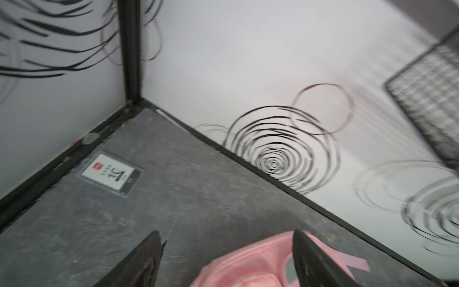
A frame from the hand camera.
If the robot shifts sideways to the camera's right, does it go away from or toward the label card located at (111, 174)?
Away from.
Which way should the camera pan to bring the label card located at (111, 174) to the centre of the view, right or left?
Left.
